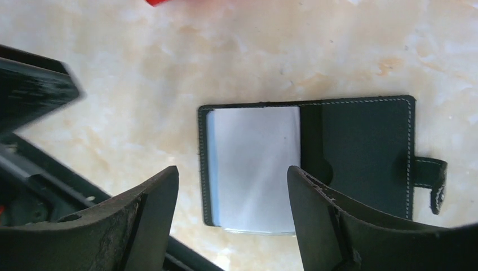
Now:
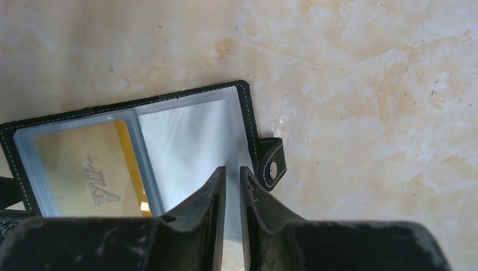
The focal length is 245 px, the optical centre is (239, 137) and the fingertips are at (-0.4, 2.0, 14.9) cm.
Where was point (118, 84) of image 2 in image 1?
[284, 85]
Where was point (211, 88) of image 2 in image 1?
[375, 99]
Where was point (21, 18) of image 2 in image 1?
[229, 28]
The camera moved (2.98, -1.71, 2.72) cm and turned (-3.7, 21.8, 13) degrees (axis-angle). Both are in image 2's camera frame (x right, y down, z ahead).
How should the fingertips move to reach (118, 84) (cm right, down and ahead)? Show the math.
Same point in image 1: (284, 85)
Lens distortion: small
With the camera's turn undone = (284, 85) rotated by (3.7, -21.8, -13) degrees = (175, 69)
Shift in x = 175 - 118 = 57 px
Pixels from centre = 175 - 239 = -64 px
Depth = (focal length × move right - pixels from centre × move ahead) / shift = (245 × 2.98 - (-64) × 2.72) / 57 = (730.1 - (-174.08)) / 57 = 904.18 / 57 = 15.9 cm
Right of the camera = (x - centre x) × depth / focal length = (118 - 239) × 15.9 / 245 = -7.9 cm
Down from the camera = (y - centre y) × depth / focal length = (84 - 137) × 15.9 / 245 = -3.4 cm
From the fingertips = (right, down, depth) - fingertips = (-7.9, -3.4, 15.9) - (-0.4, 2.0, 14.9) = (-7.5, -5.4, 1.0) cm
Is that point where the fingertips would close? no
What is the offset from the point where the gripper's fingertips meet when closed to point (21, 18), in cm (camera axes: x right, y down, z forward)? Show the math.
Same point in image 1: (229, 28)
Lens distortion: small
With the camera's turn undone = (229, 28) rotated by (3.7, -21.8, -13) degrees = (96, 12)
Shift in x = 96 - 21 = 75 px
Pixels from centre = 96 - 239 = -143 px
Depth = (focal length × move right - pixels from centre × move ahead) / shift = (245 × 2.98 - (-143) × 2.72) / 75 = (730.1 - (-388.96)) / 75 = 1119.06 / 75 = 14.9 cm
Right of the camera ≈ -13.4 cm
Down from the camera ≈ -7.3 cm
From the fingertips = (right, down, depth) - fingertips = (-13.4, -7.3, 14.9) - (-0.4, 2.0, 14.9) = (-13.0, -9.3, 0.0) cm
Is that point where the fingertips would close? no
